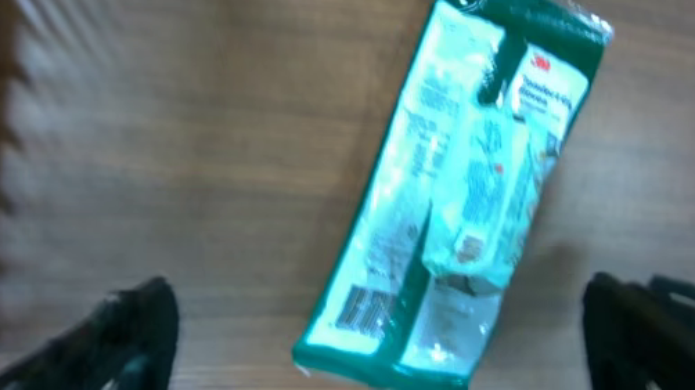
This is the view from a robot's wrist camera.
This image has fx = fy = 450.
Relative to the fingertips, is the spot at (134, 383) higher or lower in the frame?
lower

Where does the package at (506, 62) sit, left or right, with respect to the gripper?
right

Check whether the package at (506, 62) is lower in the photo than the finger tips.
no

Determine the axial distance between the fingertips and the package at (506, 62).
231 millimetres

